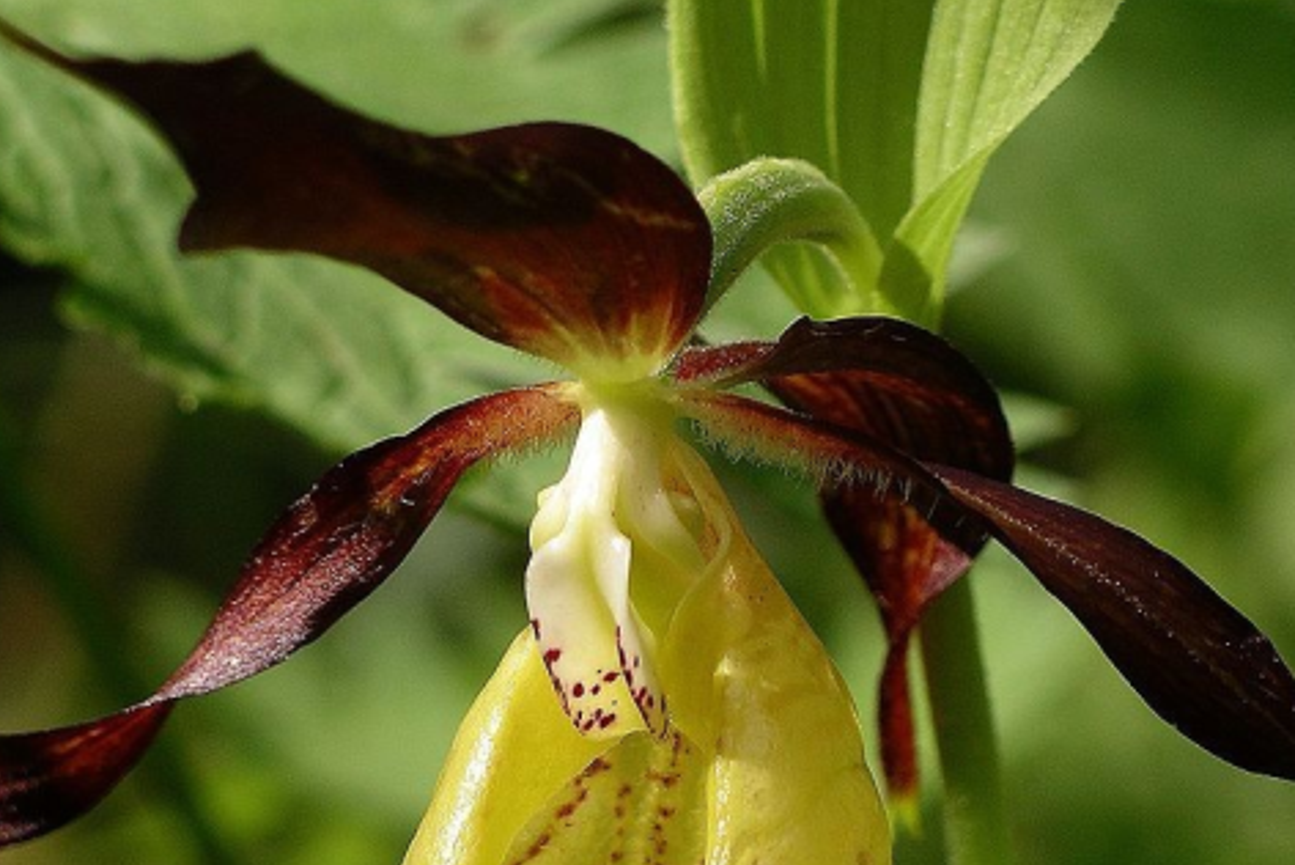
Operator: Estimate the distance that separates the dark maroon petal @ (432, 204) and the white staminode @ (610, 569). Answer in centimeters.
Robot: 2 cm
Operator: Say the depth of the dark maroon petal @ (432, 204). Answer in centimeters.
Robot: 12 cm
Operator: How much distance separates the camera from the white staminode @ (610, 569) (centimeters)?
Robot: 13 cm
